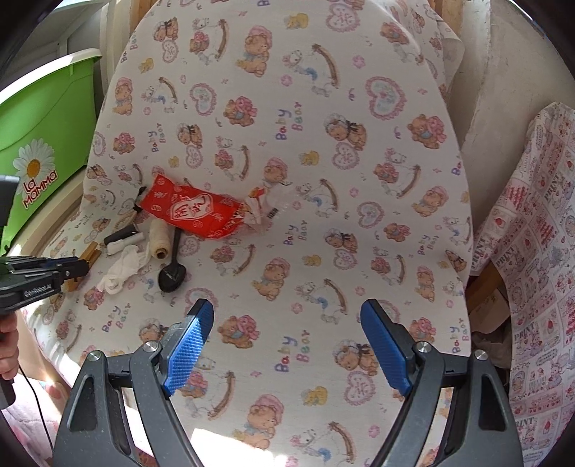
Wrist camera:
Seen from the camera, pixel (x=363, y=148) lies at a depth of 17.7 centimeters.
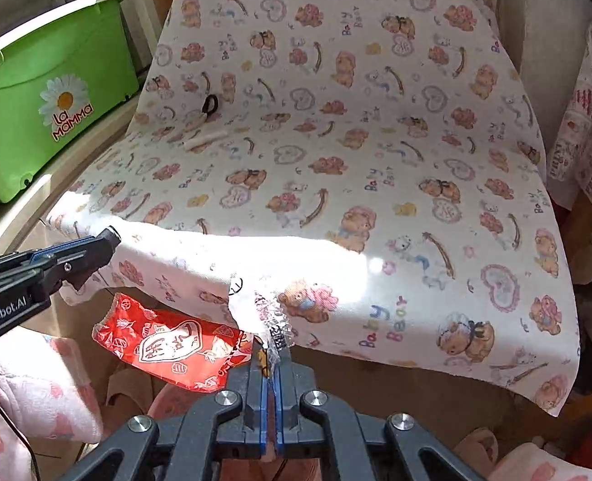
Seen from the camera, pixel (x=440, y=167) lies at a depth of 23.2 centimeters.
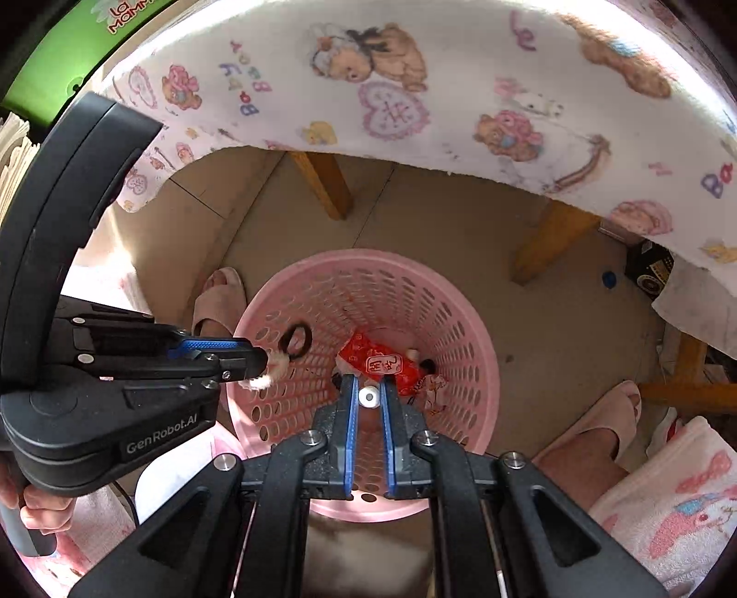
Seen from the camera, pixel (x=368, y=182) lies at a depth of 49.6 centimeters.
